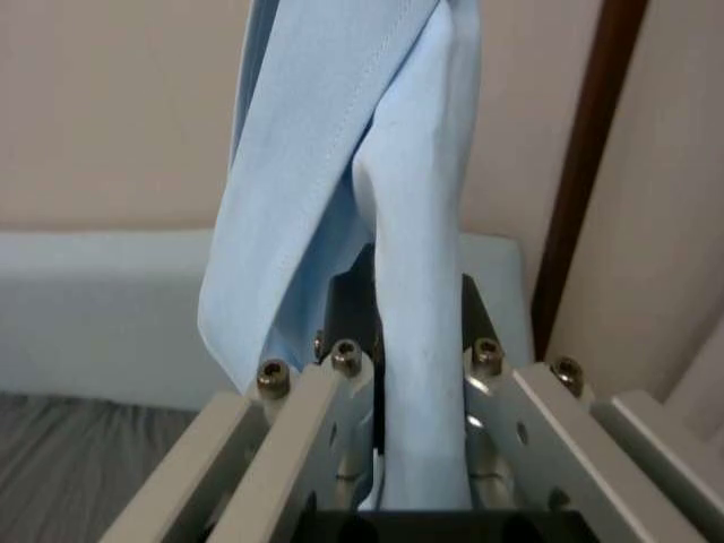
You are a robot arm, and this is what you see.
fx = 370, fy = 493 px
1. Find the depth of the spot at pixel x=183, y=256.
Approximately 81.2 cm.
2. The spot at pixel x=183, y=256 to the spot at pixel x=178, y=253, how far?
Approximately 1.5 cm.
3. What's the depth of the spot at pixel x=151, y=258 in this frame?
Approximately 82.2 cm.
